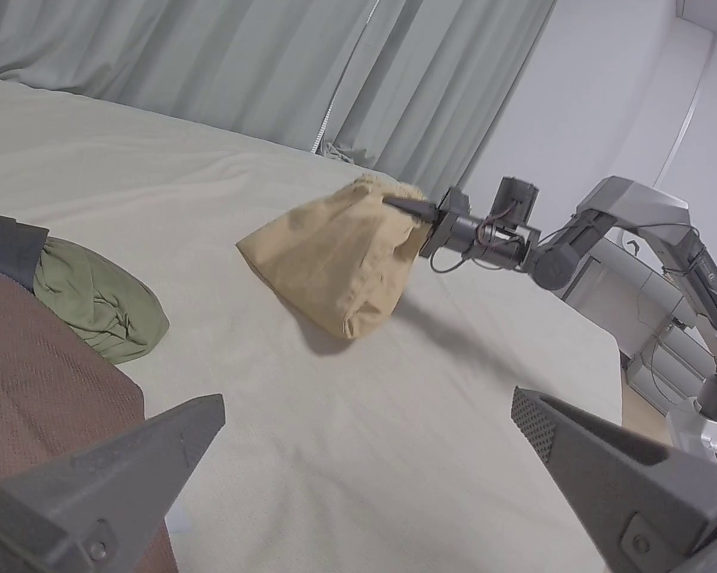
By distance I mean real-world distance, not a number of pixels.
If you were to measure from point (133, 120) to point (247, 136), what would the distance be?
46.5cm

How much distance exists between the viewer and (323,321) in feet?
1.196

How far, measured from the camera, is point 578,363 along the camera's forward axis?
648 millimetres

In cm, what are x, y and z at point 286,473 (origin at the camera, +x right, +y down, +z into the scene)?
(-5.6, 14.9, 22.6)

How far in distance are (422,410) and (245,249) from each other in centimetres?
31.9

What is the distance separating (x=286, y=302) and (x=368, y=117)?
1.317m

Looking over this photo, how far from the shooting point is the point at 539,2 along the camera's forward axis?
1389mm

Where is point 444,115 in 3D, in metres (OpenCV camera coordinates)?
(0.530, -1.038, 1.671)

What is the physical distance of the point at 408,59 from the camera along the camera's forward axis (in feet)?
4.089

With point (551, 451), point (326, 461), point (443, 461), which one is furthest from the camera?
point (443, 461)

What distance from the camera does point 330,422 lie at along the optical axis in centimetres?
28.4

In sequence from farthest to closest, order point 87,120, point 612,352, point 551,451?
point 612,352, point 87,120, point 551,451

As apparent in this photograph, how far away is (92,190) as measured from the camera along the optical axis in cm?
35.4

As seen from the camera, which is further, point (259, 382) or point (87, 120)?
point (87, 120)

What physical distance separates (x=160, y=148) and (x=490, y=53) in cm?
195.6

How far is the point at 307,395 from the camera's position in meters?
0.297

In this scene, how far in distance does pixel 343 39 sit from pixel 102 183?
1.151 meters

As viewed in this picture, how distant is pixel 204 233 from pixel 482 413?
46.1cm

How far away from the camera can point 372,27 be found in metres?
1.061

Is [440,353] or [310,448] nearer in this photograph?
[310,448]

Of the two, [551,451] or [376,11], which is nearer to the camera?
[551,451]

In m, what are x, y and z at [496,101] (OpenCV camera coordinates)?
(0.987, -1.282, 1.822)

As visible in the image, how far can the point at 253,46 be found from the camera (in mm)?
888
